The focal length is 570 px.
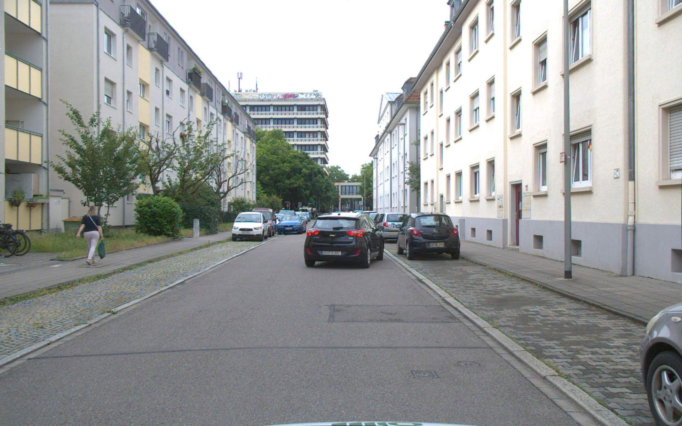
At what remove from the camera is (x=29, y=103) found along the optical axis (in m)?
25.5

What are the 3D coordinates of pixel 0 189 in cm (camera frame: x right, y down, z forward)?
(-1335, -76, 2212)

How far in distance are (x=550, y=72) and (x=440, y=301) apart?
9.76 metres

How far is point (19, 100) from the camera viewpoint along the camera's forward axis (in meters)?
25.4

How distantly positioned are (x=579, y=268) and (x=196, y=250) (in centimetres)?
1502

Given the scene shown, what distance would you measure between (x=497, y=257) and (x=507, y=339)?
10912 millimetres

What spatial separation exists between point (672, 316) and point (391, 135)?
2379 inches

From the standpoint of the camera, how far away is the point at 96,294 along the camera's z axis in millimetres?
11328

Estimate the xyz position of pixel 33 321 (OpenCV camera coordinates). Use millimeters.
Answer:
(-4563, 1557, 8358)

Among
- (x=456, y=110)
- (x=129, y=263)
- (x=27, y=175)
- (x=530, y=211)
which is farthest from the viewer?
(x=456, y=110)

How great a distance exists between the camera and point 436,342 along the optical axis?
6698 millimetres

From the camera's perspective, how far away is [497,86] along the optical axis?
2203 cm

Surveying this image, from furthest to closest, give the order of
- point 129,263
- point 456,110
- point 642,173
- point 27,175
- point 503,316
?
point 456,110 → point 27,175 → point 129,263 → point 642,173 → point 503,316

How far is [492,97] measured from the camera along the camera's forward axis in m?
23.4

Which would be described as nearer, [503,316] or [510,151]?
[503,316]

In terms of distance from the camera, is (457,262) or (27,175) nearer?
(457,262)

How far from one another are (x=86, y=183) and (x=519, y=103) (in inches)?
718

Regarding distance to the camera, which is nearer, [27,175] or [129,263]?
[129,263]

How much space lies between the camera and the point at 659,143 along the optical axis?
11462 millimetres

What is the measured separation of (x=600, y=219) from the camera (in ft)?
44.6

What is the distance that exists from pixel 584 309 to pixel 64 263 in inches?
537

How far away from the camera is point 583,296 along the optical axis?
9.78 meters

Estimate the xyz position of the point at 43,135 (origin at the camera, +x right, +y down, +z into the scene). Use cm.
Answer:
(-1348, -316, 2548)
